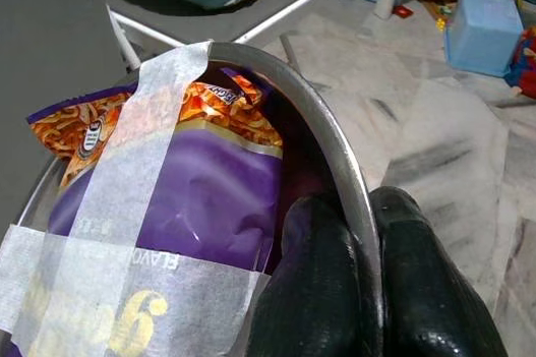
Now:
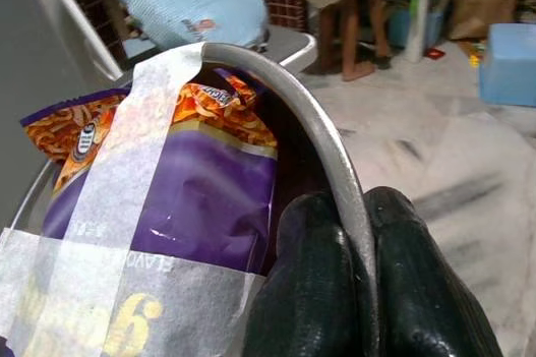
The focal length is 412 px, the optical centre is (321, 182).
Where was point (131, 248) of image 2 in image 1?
moved
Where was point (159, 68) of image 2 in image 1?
moved
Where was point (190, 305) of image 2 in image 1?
moved
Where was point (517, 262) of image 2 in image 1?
[487, 224]
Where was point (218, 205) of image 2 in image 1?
moved
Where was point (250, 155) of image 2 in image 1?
moved
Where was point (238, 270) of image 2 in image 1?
moved
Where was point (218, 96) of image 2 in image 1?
moved
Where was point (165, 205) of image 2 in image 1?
moved
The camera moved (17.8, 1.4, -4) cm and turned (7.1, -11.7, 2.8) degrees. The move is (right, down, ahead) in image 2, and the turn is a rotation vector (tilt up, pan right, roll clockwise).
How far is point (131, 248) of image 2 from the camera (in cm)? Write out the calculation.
Same point in image 1: it moved, so can't triangulate
Depth: about 10.3 cm
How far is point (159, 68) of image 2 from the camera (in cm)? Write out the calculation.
Same point in image 1: it moved, so can't triangulate
Depth: about 13.0 cm
